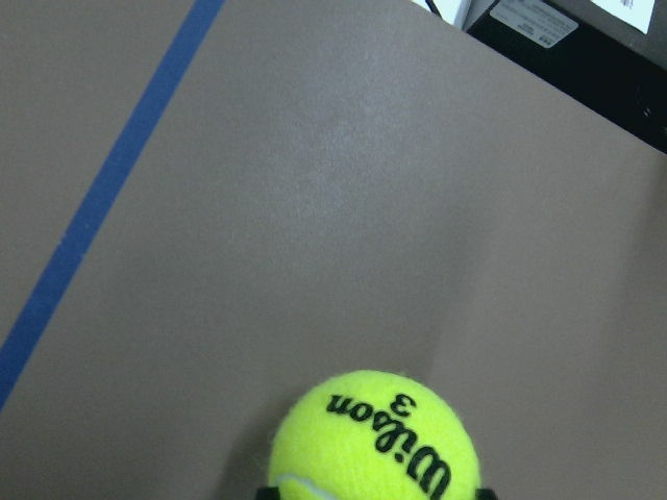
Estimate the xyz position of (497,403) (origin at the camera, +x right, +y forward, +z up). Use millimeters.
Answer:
(73, 213, -69)

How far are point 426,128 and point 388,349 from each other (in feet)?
0.329

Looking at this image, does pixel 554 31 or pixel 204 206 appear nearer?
pixel 204 206

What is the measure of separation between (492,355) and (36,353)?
0.596ft

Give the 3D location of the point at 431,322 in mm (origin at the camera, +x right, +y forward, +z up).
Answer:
(43, 209, -32)

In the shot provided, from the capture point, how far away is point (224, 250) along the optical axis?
18.9 cm

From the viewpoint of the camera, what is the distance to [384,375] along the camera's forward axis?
0.161 m

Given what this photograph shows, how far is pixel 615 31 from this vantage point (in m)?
0.309

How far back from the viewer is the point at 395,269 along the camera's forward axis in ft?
0.680

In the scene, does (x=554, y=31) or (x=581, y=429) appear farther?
(x=554, y=31)

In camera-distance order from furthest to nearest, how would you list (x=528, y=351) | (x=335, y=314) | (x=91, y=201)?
1. (x=528, y=351)
2. (x=335, y=314)
3. (x=91, y=201)

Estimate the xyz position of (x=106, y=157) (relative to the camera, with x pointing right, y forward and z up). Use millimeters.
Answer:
(-85, 181, 34)

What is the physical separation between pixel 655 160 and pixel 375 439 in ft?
0.720

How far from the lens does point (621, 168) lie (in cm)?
24.6

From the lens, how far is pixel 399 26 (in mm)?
220

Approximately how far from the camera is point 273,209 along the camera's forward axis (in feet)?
0.642

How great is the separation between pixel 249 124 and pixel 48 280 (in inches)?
3.75

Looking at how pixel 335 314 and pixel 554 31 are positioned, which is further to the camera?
pixel 554 31

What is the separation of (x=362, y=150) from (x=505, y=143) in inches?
2.87

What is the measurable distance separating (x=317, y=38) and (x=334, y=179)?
2.47 inches

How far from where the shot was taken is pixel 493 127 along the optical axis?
0.748ft

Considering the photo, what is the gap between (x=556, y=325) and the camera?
226 mm

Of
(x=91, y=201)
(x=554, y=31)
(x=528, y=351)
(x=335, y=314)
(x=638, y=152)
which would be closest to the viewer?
(x=91, y=201)
